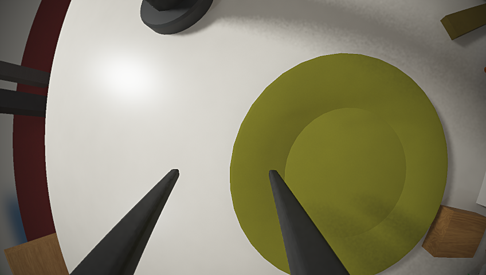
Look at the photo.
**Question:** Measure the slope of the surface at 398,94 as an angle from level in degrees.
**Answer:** 19 deg

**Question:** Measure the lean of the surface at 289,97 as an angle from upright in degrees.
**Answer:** 71 deg

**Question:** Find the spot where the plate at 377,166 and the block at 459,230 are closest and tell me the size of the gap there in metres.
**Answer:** 0.016 meters

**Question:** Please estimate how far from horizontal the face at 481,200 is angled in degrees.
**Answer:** 90 deg

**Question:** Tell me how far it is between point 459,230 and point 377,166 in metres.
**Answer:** 0.124 meters

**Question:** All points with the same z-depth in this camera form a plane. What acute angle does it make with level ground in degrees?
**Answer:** 13 deg

